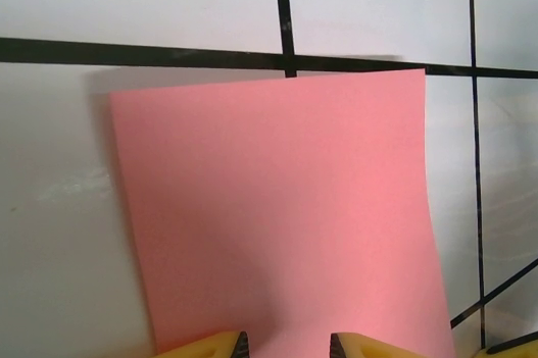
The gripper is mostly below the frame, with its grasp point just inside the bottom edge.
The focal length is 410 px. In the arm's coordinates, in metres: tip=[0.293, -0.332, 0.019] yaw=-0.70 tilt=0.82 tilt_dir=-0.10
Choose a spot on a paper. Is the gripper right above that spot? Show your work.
Paper: pixel (286, 211)
Spot straight below the gripper: (262, 337)
Gap right in the picture ≈ 0.007 m
Gap up in the picture ≈ 0.032 m
Picture right, in the arm's axes = (cos(yaw), sin(yaw)) = (cos(-0.70), sin(-0.70)) = (0.765, -0.644)
Picture up, in the arm's axes = (-sin(yaw), cos(yaw)) = (0.644, 0.765)
Move = gap right · picture right + gap up · picture up = 0.007 · (0.765, -0.644) + 0.032 · (0.644, 0.765) = (0.026, 0.020) m
New position = tip + move = (0.293, -0.332) + (0.026, 0.020) = (0.319, -0.312) m
Length of the move = √(0.026² + 0.020²) = 0.033 m
Lined up (within 0.02 m)? 0.033 ≥ 0.02, so no
